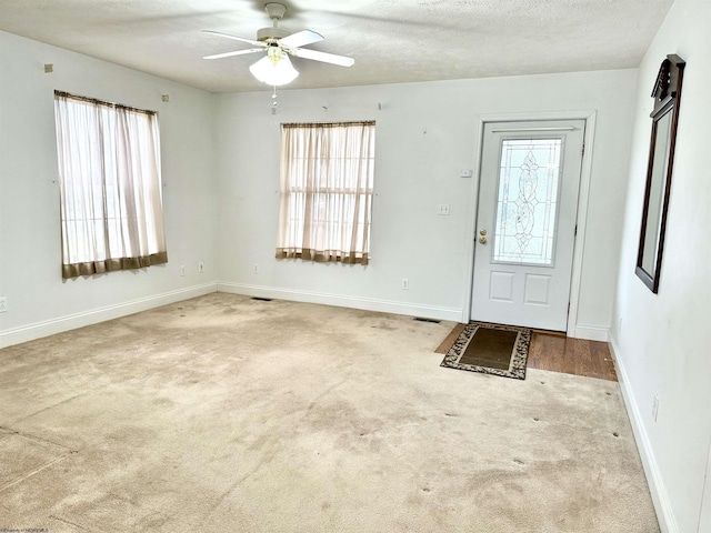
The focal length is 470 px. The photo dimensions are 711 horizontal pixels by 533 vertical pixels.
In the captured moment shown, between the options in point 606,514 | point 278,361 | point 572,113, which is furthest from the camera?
point 572,113

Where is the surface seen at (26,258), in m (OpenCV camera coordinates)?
(-2.81, -0.07, 4.04)

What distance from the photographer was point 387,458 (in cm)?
243

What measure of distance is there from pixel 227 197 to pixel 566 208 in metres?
4.04

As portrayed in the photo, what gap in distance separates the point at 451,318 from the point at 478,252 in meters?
0.77

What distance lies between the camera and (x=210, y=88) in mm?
5668

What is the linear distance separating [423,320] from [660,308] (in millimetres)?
2881

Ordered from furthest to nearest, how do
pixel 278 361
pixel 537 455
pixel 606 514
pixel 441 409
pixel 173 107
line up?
pixel 173 107
pixel 278 361
pixel 441 409
pixel 537 455
pixel 606 514

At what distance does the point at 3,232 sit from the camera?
3.85 meters

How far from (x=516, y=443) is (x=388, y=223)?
3141 millimetres

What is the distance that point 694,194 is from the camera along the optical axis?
200cm

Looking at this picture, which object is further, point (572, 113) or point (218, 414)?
point (572, 113)

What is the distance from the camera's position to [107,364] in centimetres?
361

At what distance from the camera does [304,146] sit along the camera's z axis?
5605 mm

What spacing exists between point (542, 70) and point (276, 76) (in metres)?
2.60

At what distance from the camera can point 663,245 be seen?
246 centimetres

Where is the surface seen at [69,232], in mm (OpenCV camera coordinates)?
(-2615, -310, 4328)

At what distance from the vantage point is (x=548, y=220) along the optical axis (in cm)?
473

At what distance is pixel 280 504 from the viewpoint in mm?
2045

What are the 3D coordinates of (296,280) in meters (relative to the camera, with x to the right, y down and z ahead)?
(-0.74, 0.17, 5.90)

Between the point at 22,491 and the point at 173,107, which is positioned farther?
the point at 173,107

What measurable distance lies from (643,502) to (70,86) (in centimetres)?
517

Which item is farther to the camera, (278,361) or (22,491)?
(278,361)
